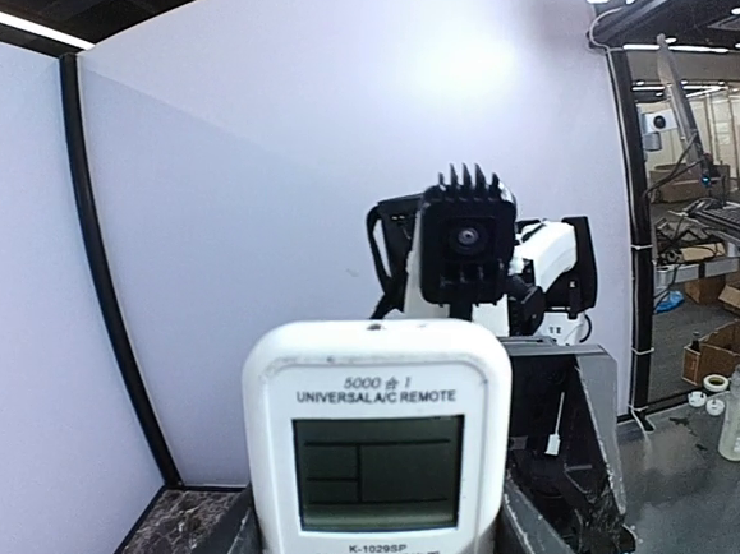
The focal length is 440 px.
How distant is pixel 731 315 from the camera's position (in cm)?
251.6

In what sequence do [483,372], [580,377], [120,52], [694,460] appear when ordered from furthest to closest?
[120,52] > [694,460] > [580,377] > [483,372]

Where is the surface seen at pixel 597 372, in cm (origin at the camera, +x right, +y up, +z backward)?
(9.6, -4.0, -16.5)

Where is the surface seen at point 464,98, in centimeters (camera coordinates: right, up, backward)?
(15.3, 28.7, -65.7)

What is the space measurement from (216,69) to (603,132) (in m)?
0.678

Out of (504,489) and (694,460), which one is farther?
(694,460)

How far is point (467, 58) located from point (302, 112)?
0.287 meters

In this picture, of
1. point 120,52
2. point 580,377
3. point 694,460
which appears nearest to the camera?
point 580,377

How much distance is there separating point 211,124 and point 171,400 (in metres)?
0.563

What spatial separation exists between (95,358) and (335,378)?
859mm

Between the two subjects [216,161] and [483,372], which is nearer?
[483,372]

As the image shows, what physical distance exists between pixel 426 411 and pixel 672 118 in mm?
777

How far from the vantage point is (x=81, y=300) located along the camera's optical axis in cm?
71.8

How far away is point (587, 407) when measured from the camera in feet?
0.501

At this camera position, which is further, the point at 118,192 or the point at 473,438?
the point at 118,192

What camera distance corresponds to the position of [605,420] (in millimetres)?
145

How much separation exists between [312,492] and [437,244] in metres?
0.111

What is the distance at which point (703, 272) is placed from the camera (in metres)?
0.665

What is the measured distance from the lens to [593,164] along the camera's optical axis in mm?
661

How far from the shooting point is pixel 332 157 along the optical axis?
27.50 inches

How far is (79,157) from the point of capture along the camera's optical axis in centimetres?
71.7

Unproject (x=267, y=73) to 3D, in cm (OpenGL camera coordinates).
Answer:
(-17.3, 34.3, -67.2)

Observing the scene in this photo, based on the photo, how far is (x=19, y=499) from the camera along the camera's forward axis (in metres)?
0.459
